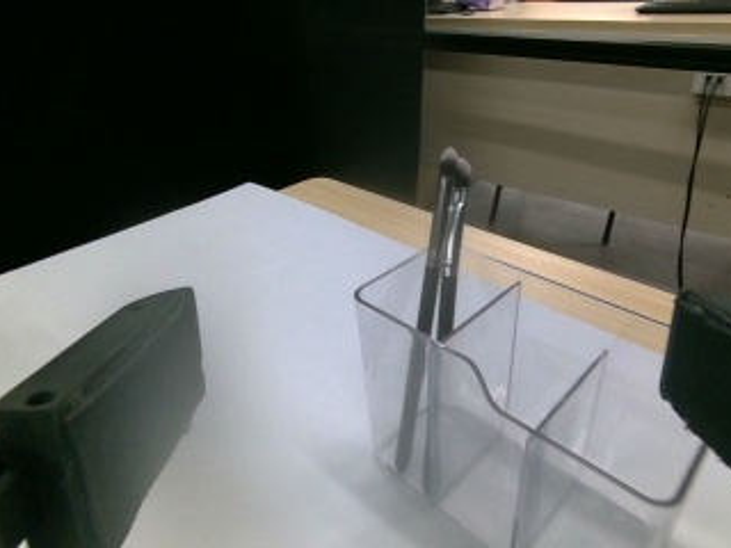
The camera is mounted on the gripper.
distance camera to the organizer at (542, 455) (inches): 6.1
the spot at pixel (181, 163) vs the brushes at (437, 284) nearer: brushes at (437, 284)
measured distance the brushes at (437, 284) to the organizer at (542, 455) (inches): 3.3
